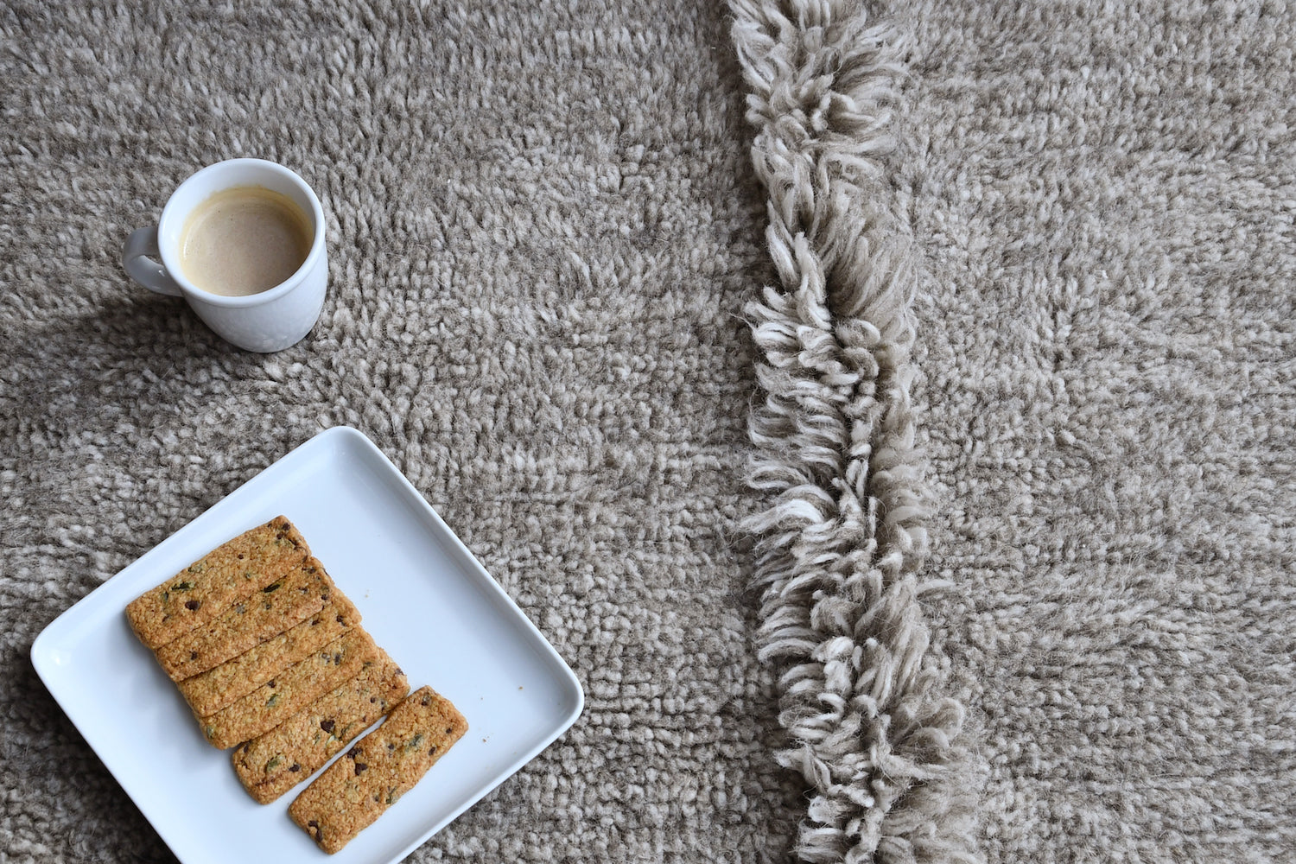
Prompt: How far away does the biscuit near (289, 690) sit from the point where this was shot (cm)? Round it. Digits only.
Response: 52

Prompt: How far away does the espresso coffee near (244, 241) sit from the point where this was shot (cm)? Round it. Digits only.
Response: 54

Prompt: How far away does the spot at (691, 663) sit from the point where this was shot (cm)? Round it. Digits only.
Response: 55

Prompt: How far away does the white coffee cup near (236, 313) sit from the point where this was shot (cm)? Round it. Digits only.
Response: 52

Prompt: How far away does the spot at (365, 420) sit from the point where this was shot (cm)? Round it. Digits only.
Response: 57

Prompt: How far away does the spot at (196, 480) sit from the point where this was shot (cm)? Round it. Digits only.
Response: 56

